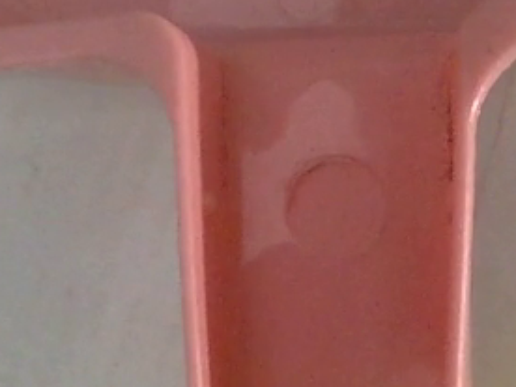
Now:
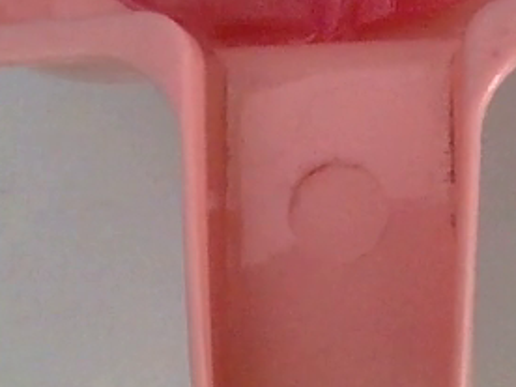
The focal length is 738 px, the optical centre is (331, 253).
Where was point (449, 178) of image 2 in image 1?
moved
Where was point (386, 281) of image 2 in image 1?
moved
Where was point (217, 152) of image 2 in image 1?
moved
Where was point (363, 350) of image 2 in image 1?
moved
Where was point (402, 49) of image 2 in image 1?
moved
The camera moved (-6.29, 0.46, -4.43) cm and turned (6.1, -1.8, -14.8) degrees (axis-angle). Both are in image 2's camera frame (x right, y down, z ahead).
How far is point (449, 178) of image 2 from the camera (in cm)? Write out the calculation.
In image 1: it moved, so can't triangulate
Estimated depth ≈ 7.2 cm
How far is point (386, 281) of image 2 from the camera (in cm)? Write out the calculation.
In image 1: it moved, so can't triangulate
Estimated depth ≈ 7.4 cm
